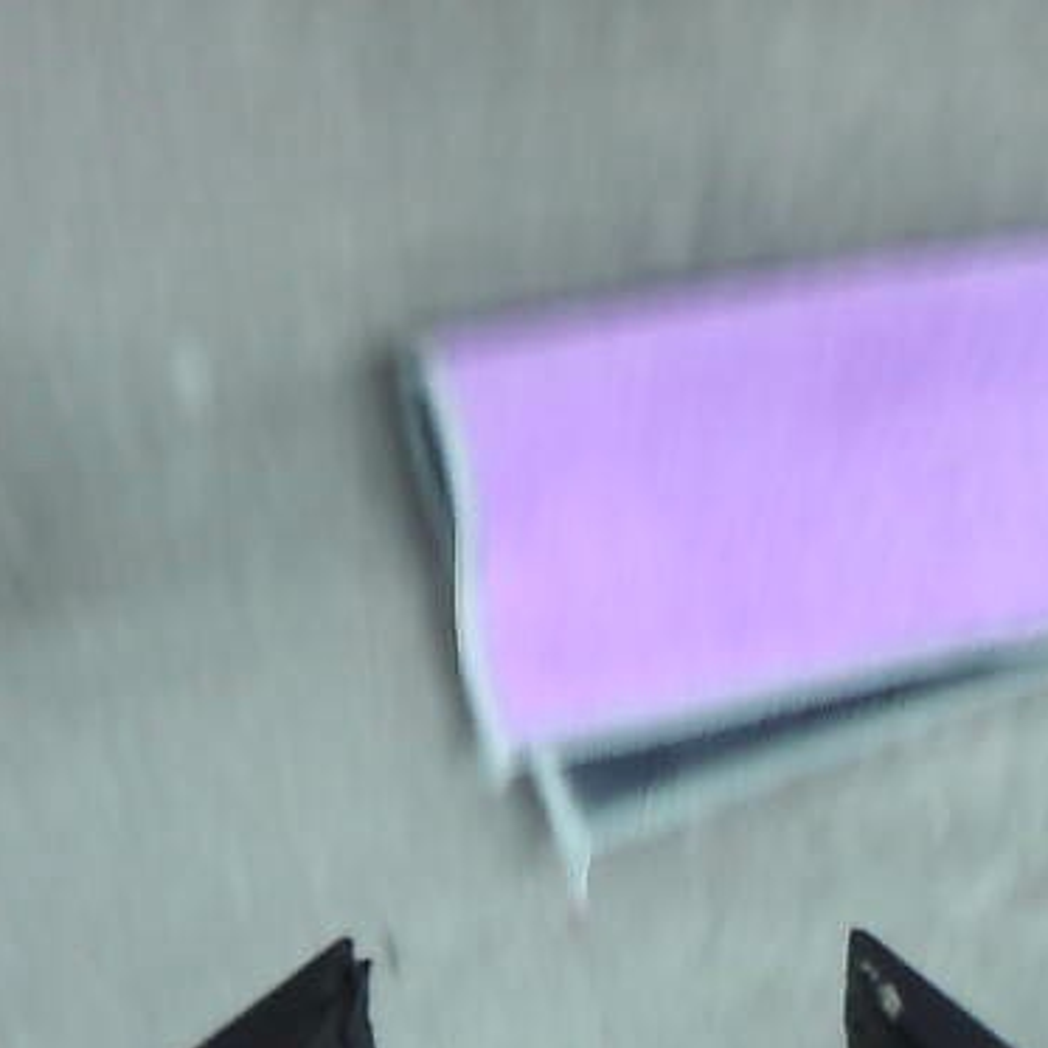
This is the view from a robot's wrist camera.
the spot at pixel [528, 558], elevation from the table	18 millimetres
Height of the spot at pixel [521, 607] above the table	16 millimetres
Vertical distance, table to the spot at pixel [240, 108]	0 millimetres
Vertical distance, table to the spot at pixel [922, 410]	16 millimetres
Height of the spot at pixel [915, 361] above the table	19 millimetres
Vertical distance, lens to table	292 millimetres
